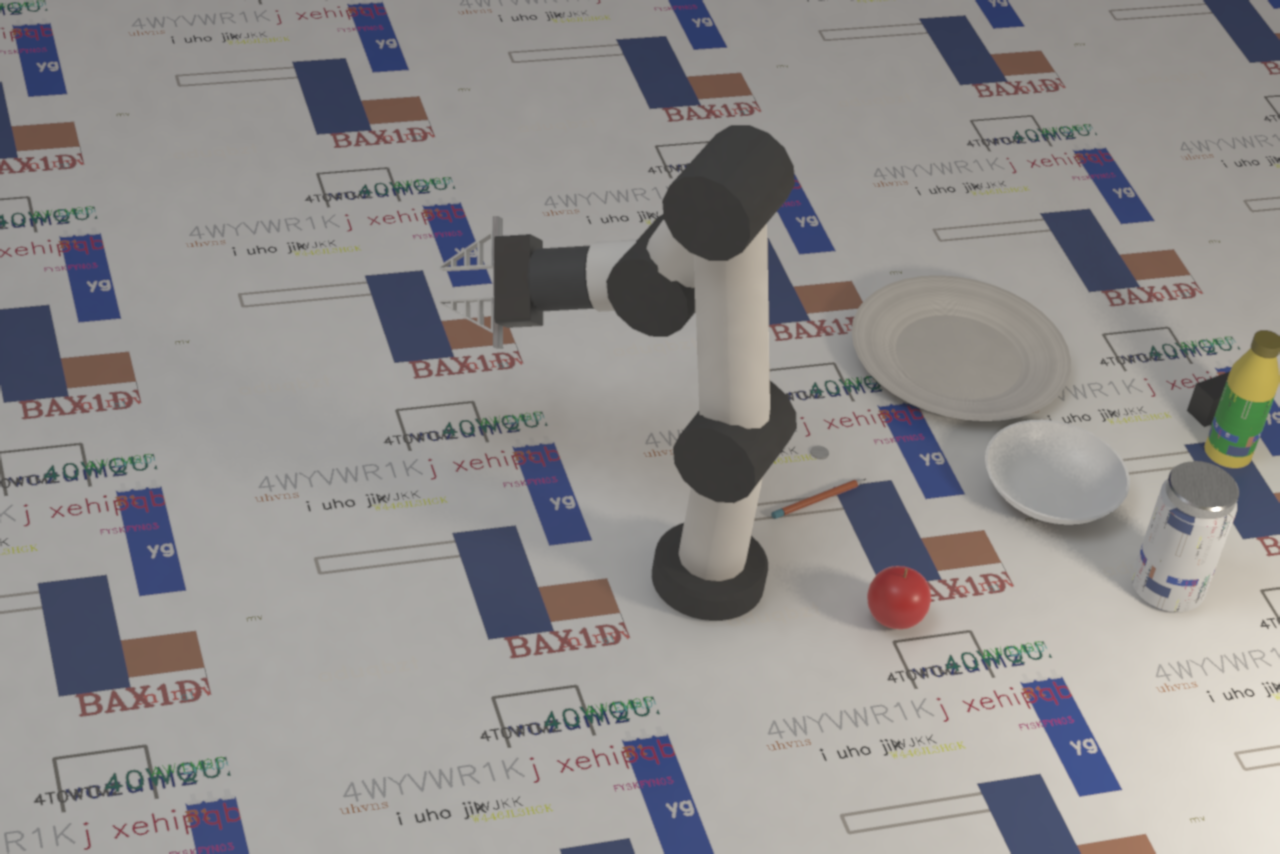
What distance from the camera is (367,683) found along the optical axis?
252.2 cm

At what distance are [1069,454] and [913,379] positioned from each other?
18.7 cm

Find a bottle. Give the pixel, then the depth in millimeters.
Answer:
[1245, 403], 2831 millimeters

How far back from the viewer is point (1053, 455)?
112.47 inches

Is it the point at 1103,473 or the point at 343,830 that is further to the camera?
the point at 1103,473

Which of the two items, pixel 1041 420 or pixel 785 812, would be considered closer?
pixel 785 812

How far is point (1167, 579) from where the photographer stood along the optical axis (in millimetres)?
2685

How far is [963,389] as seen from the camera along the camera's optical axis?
9.597 feet

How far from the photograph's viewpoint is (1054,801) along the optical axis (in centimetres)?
251.5

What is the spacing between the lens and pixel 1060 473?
9.331 feet

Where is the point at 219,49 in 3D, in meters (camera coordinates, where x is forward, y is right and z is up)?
(3.226, -0.492, 0.441)

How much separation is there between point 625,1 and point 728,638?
1.07 metres

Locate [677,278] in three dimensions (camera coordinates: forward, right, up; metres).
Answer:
(2.481, 0.034, 0.133)

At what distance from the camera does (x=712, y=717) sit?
8.338ft

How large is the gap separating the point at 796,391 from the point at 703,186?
0.60m

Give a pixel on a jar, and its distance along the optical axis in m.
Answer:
[1185,536], 2.644 m

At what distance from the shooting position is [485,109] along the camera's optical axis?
3201 millimetres

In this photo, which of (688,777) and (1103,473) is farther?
(1103,473)

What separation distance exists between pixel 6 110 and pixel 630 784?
45.45 inches
